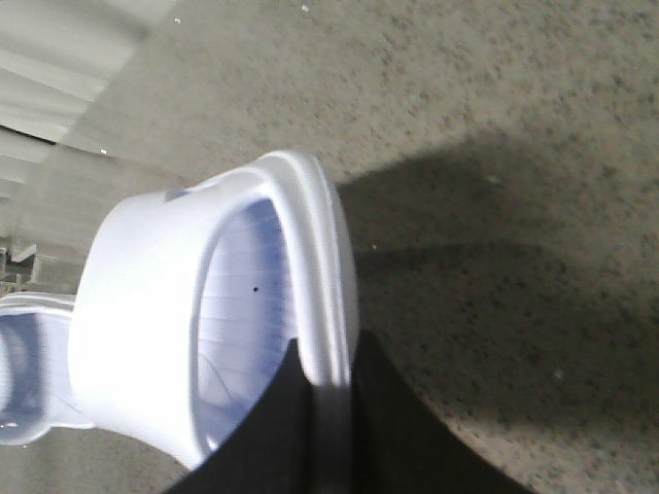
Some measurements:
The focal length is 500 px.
Input: Could you estimate how much farther pixel (314, 112) is from the camera than pixel (412, 474) in inches? Roughly is fine. Return JSON.
Output: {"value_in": 9}
Input: Along the optical axis, what's the offset from pixel (540, 99) to pixel (64, 474) in inches? Roughly is fine. Return JSON.
Output: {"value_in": 12}
Input: Compute the depth of pixel (529, 281) in camera coordinates. In inches, please. Roughly is fine. Return JSON.
Output: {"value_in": 7}
Input: Pixel (558, 70) — depth in inches? Roughly is fine. Return JSON.
Output: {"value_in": 7}
